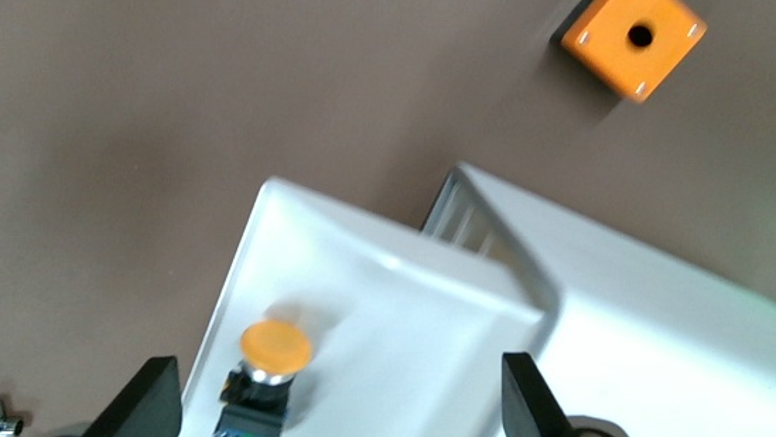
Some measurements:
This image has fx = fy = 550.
Prompt: Is the orange cap on the left or right of the gripper as seen in the photo?
Response: left

Prompt: If the hand keeps moving straight where it points, how far until the fingertips are level with the orange cap? [millimeters] Just the number.
Response: 115

